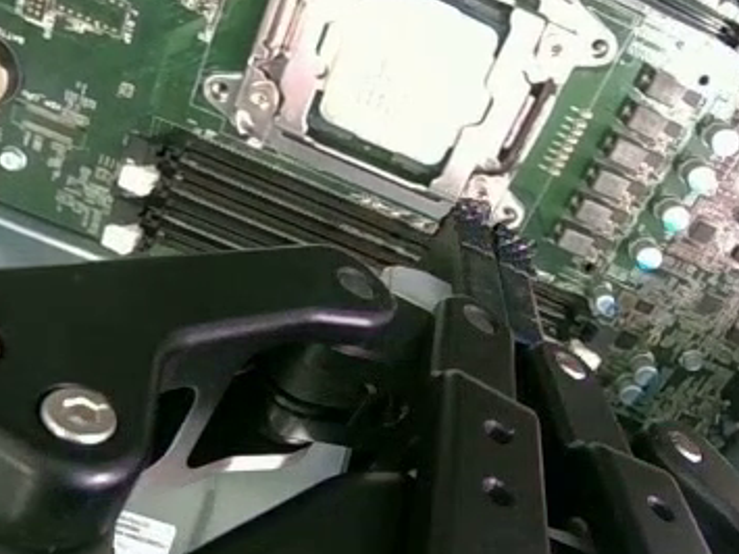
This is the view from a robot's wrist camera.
the surface at 406,509 z-depth - 3.3 inches
the surface at 692,361 ↔ the cpu at 409,80 distance - 5.3 inches
the cpu at 409,80 depth estimate - 9.1 inches
the surface at 575,257 z distance from camera - 10.3 inches
line length the surface at 26,538 to the surface at 134,269 - 1.3 inches
the surface at 26,538 vs the surface at 236,44 closest - The surface at 26,538
